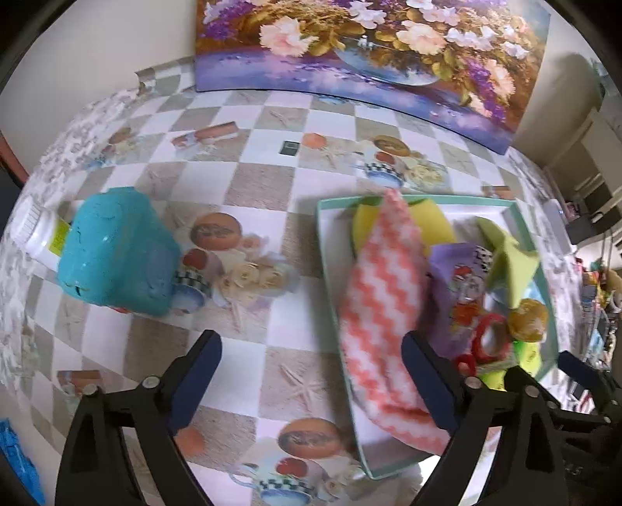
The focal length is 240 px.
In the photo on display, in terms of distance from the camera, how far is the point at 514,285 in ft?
0.558

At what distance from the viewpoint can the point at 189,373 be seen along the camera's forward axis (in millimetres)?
76

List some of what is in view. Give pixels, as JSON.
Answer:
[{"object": "white bottle", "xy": [35, 230]}]

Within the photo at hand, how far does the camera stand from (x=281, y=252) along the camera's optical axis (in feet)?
0.685

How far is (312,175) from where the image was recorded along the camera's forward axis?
9.49 inches

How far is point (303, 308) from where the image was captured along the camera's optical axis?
0.193 metres

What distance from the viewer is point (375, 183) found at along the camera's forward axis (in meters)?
0.246

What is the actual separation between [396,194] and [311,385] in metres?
0.166

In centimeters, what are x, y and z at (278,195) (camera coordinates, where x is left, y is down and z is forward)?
(3.1, -7.1, 22.9)

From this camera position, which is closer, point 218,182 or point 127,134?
point 218,182

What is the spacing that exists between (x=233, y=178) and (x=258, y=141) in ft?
0.210

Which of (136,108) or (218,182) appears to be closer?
(218,182)

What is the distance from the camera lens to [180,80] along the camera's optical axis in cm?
30.2

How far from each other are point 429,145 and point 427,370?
0.323 metres

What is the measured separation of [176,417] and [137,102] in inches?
21.23

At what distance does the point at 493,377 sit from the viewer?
0.143 metres

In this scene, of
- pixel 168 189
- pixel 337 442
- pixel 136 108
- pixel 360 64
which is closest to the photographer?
pixel 337 442

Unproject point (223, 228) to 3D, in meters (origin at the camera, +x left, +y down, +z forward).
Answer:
(0.081, -0.036, 0.212)
